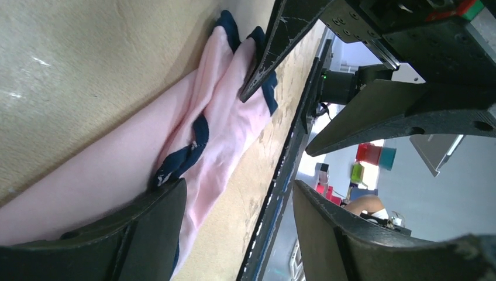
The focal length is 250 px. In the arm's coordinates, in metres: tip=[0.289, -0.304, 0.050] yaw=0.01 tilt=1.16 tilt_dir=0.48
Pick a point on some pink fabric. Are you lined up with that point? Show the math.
Pink fabric: at (100, 180)
Spot straight below the gripper: (203, 173)
Offset right in the picture ≈ -0.054 m
Offset up in the picture ≈ 0.022 m (measured parallel to the ground, though from here the point appears below the landing spot)
Picture right, in the arm's axes = (cos(yaw), sin(yaw)) = (cos(0.01), sin(0.01)) = (1.000, 0.010)
Picture up, in the arm's axes = (-sin(yaw), cos(yaw)) = (-0.010, 1.000)
Move = offset right * picture right + offset up * picture up = -0.054 * (1.000, 0.010) + 0.022 * (-0.010, 1.000) = (-0.054, 0.021) m
New position = tip + move = (0.289, -0.304) + (-0.054, 0.021) = (0.235, -0.283) m
Length of the move = sqrt((-0.054)^2 + 0.021^2) = 0.058 m
Lined up (within 0.02 m)? 0.058 >= 0.02, so no
